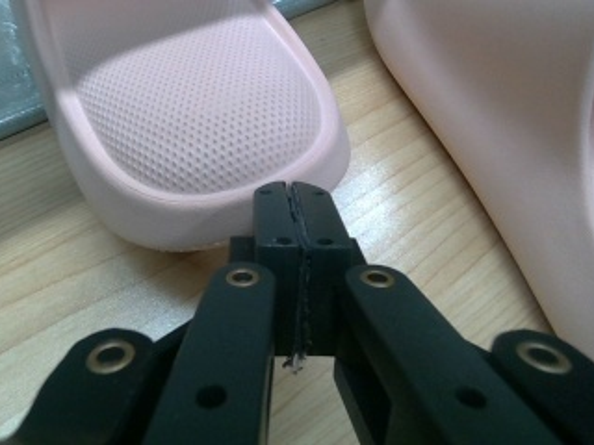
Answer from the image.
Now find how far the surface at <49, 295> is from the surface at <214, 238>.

Around 6.9 centimetres.

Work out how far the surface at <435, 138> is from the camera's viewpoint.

I'd estimate 18.2 centimetres.

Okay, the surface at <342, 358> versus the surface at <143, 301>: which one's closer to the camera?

The surface at <342, 358> is closer to the camera.

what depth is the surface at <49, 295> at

Estimated at 12.6 centimetres.

